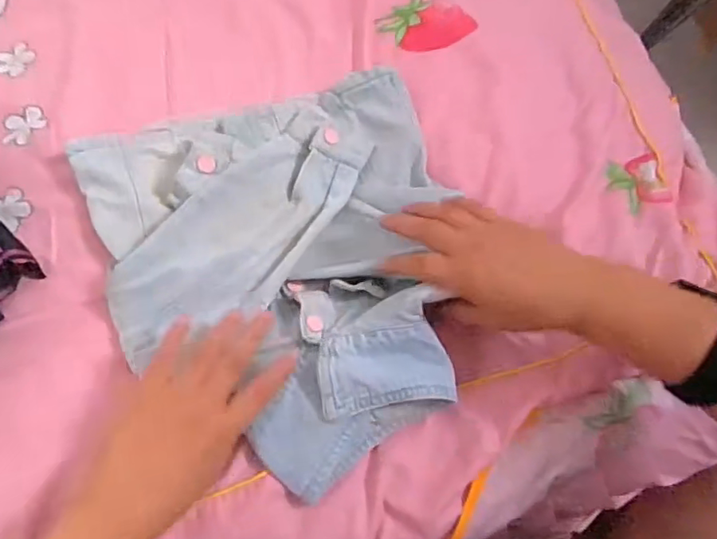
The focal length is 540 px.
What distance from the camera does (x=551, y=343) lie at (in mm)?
446

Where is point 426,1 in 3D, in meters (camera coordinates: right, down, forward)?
(0.073, -0.286, 0.576)

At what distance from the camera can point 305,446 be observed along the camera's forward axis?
1.318 feet

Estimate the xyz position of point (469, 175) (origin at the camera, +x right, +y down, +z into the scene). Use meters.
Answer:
(0.104, -0.088, 0.501)

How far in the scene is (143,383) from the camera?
0.388 metres

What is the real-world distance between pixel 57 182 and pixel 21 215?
4.3 cm

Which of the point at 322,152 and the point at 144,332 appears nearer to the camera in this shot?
the point at 144,332

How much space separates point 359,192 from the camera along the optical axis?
1.636ft

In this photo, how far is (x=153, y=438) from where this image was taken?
1.168ft

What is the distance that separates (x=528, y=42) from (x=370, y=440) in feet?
1.398

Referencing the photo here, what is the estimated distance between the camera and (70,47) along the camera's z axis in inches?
22.43

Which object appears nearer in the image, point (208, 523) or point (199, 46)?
point (208, 523)

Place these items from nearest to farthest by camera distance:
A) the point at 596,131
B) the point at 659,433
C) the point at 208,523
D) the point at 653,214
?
the point at 208,523, the point at 659,433, the point at 653,214, the point at 596,131

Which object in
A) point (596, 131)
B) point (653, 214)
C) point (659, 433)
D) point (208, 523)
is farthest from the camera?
point (596, 131)

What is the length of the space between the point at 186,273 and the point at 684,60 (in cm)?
120.2

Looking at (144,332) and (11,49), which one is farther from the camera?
(11,49)

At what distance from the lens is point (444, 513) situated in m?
0.414

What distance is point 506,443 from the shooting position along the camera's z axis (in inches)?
16.14

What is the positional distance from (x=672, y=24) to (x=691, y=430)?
1.073 meters

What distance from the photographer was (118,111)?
0.533 metres

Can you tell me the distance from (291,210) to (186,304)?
0.120 m

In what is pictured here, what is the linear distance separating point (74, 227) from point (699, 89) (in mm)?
1248

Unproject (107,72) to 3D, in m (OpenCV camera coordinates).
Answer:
(-0.258, -0.202, 0.552)
